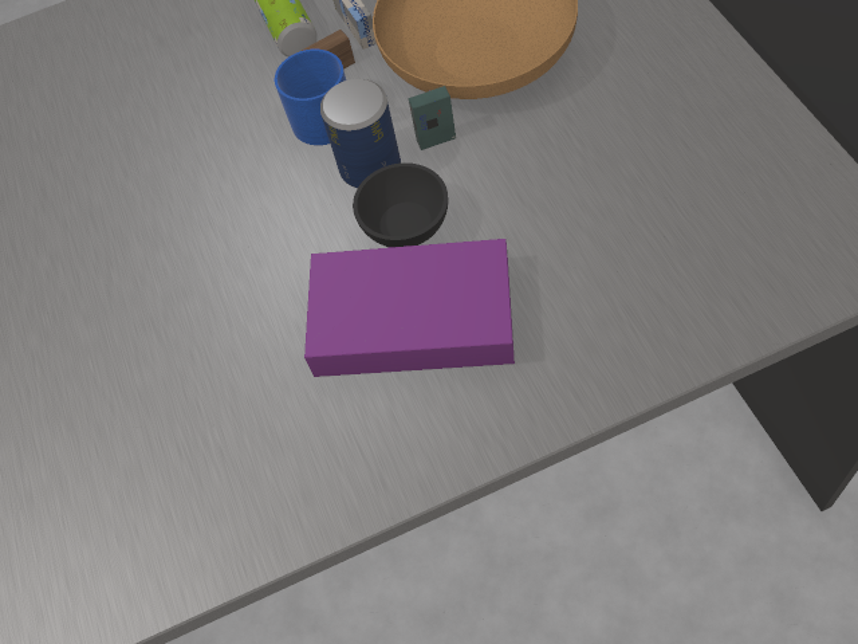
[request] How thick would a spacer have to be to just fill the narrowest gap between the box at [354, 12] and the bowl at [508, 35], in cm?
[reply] About 1 centimetre.
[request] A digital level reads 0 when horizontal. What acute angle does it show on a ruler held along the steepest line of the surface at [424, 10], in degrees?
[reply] About 27 deg.
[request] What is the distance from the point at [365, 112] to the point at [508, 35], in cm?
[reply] About 28 centimetres.
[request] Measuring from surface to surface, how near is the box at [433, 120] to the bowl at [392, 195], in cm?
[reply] About 6 centimetres.
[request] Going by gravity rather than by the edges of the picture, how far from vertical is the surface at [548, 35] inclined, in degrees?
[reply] About 64 deg.
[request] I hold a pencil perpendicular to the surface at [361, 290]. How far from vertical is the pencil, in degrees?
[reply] About 0 deg.
